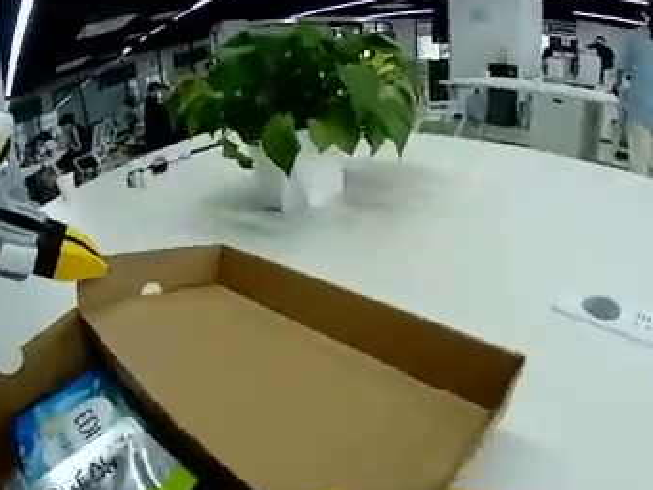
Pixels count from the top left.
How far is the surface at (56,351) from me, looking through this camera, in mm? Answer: Its depth is about 269 mm.
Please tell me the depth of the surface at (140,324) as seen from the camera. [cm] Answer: The camera is 28.3 cm from the surface at (140,324).
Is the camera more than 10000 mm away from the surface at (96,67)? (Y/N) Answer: N.
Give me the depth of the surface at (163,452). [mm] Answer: Around 187 mm.
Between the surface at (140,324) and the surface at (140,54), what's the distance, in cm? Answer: 712.0 cm
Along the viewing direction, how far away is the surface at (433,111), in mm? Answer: Its depth is about 4369 mm.
